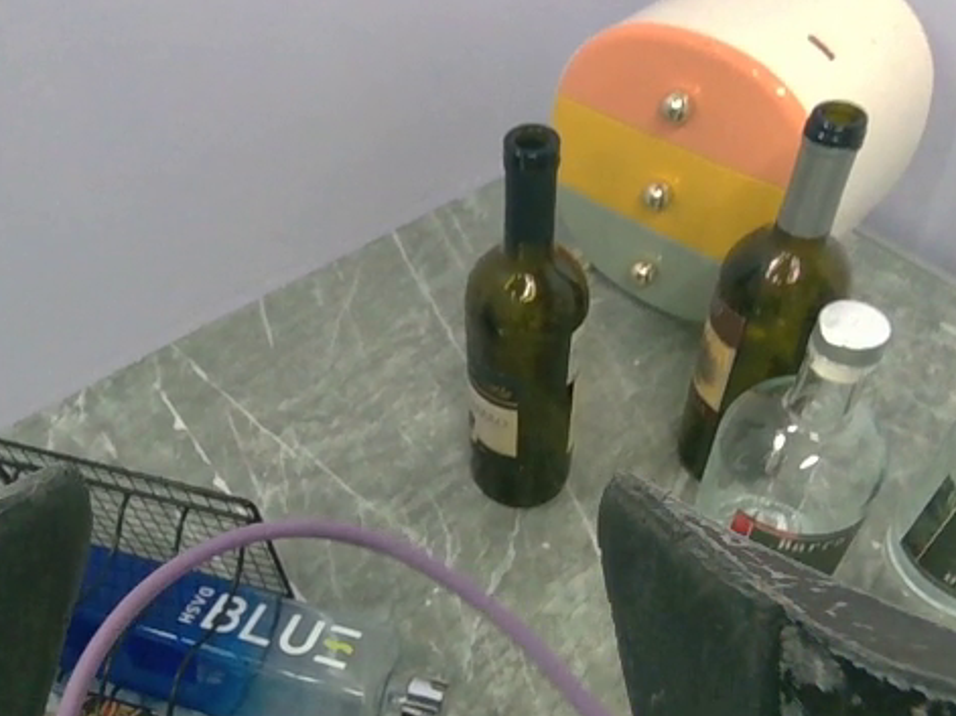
> Which side of the gripper jaws is the blue-labelled bottle near (293, 674) on in the image, right or left?
Left
> Tell me whether the blue-labelled bottle near (293, 674) is left or right of the dark bottle near (782, 278) in the image.
Left
> To get to the blue-labelled bottle near (293, 674), does the dark bottle near (782, 278) need to travel up or down in the frame?
Down
> Would moving the gripper ahead by 100 millimeters leave its fingertips short of the dark bottle near (782, 278)? (Y/N)
Y
